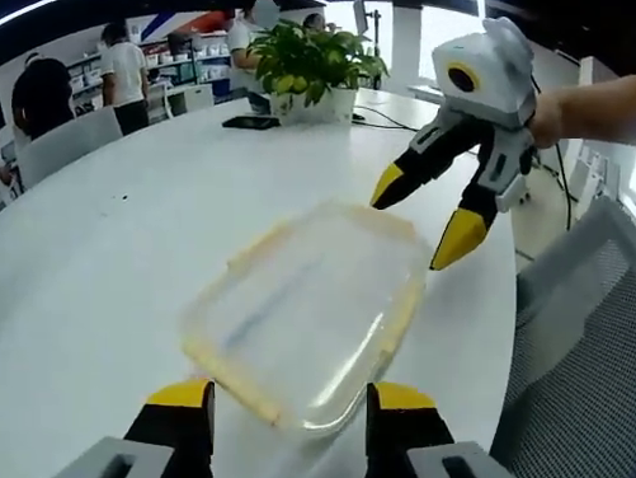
Q1. Which one is more in the foreground, pixel column 131, row 121 or pixel column 194, row 126?
A1. pixel column 194, row 126

Q2. Which one is more in the foreground, pixel column 198, row 239 or pixel column 343, row 47?
A2. pixel column 198, row 239

Q3. Which one is more in the foreground, pixel column 447, row 345 or pixel column 185, row 52?
A3. pixel column 447, row 345

Q4. Measure the straight-line distance from pixel column 185, row 52 to pixel column 343, row 47. Give it in mm.
A4. 4061 millimetres

Q5. Pixel column 339, row 449 — depth? Give it in mm.
A5. 136 millimetres

